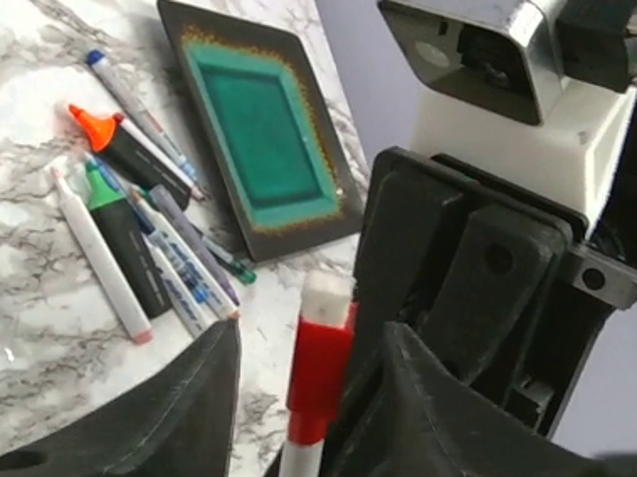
Does the end effector have to travel left to line up with the pen at (110, 276)? Answer: yes
Along the approach direction, how far is the pen at (110, 276) past the fingertips? Answer in a sentence. Answer: Looking down the gripper's axis, the fingertips are behind the pen at (110, 276) by 5.9 inches.
